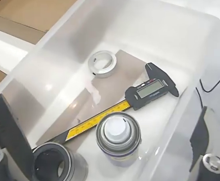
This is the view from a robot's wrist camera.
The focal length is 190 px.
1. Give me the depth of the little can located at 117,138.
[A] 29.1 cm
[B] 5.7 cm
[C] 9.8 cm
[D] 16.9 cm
[D] 16.9 cm
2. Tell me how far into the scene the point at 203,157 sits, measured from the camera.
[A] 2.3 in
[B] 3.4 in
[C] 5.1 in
[B] 3.4 in
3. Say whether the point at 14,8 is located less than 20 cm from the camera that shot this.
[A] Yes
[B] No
[B] No
